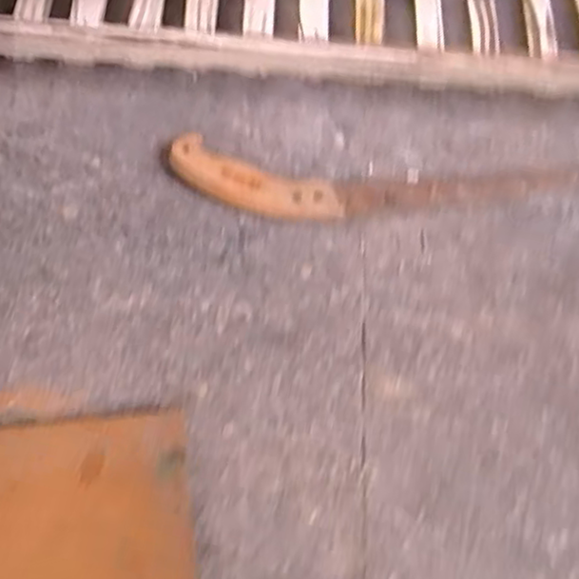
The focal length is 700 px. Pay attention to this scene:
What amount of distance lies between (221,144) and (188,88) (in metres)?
0.07

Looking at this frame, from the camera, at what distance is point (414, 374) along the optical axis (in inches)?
24.45

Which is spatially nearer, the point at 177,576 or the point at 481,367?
the point at 177,576

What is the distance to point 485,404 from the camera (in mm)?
621

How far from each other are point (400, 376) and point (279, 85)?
31.4 cm

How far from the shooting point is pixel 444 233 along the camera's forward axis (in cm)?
66.5

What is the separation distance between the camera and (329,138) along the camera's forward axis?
694mm

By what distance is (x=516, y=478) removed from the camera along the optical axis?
0.60 m

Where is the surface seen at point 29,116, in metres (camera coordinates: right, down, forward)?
(-0.256, -0.170, 0.665)

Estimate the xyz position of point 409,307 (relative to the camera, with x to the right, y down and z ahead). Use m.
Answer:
(0.105, 0.015, 0.640)

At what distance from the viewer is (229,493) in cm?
57.4

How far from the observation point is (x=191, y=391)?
595 mm

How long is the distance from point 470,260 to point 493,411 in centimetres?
13.4

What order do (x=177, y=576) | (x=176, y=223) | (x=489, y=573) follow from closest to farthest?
1. (x=177, y=576)
2. (x=489, y=573)
3. (x=176, y=223)

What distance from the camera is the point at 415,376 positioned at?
24.41 inches

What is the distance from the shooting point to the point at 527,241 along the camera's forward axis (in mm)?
671

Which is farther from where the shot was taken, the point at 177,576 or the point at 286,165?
the point at 286,165

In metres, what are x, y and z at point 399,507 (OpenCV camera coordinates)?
(0.085, 0.169, 0.583)

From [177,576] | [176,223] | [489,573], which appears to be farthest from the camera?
[176,223]

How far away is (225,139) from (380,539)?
0.38 m

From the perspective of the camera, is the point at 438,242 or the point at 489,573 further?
the point at 438,242

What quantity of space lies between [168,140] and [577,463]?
452mm

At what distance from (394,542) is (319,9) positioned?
1.634 ft
